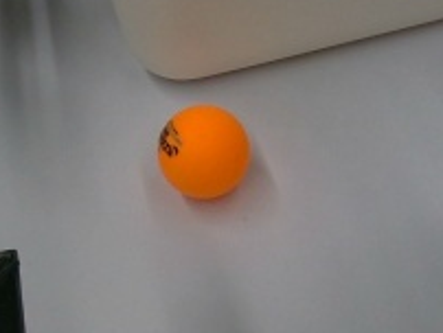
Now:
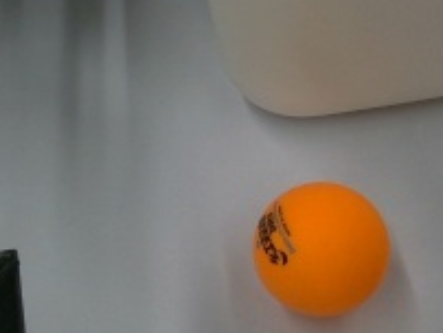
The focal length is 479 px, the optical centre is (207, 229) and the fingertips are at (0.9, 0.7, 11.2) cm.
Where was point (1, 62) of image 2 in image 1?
out of view
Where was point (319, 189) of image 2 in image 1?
[199, 108]
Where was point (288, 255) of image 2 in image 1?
[178, 147]
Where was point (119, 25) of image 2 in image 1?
[46, 32]
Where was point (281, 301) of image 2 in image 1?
[179, 188]
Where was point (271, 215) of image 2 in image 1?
[166, 128]
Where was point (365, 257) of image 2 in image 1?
[232, 150]
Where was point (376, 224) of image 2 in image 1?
[239, 130]
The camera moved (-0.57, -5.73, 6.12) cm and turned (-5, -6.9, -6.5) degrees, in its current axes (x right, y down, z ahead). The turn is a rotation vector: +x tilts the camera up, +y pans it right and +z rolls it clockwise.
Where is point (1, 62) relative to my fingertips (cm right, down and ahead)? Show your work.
Match in image 1: out of view, so can't triangulate
Estimated depth ≈ 22.9 cm
Right of the camera = (x - centre x) · depth / focal length = (1 - 207) · 22.9 / 479 = -9.8 cm
Down from the camera = (y - centre y) · depth / focal length = (62 - 229) · 22.9 / 479 = -8.0 cm
Offset = (right, down, depth) - fingertips = (-9.8, -8.0, 22.9) - (0.9, 0.7, 11.2) = (-10.7, -8.7, 11.7) cm
Would the fingertips close on that exact spot? no
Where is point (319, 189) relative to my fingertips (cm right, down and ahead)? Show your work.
Match in image 1: (199, 108)
Lens distortion: small
With the camera's turn undone = (199, 108) rotated by (5, 6.9, 6.5) degrees = (274, 65)
Shift in y = 65 - 189 = -124 px
Pixels from centre = 65 - 229 = -164 px
Depth = (focal length · move down - pixels from centre · move ahead) / shift = (479 · (-5.73) - (-164) · 6.12) / (-124) = (-2744.67 - (-1003.68)) / (-124) = -1740.99 / (-124) = 14.0 cm
Right of the camera = (x - centre x) · depth / focal length = (319 - 207) · 14.0 / 479 = 3.3 cm
Down from the camera = (y - centre y) · depth / focal length = (189 - 229) · 14.0 / 479 = -1.2 cm
Offset = (right, down, depth) - fingertips = (3.3, -1.2, 14.0) - (0.9, 0.7, 11.2) = (2.4, -1.9, 2.8) cm
Would the fingertips close on that exact spot? no
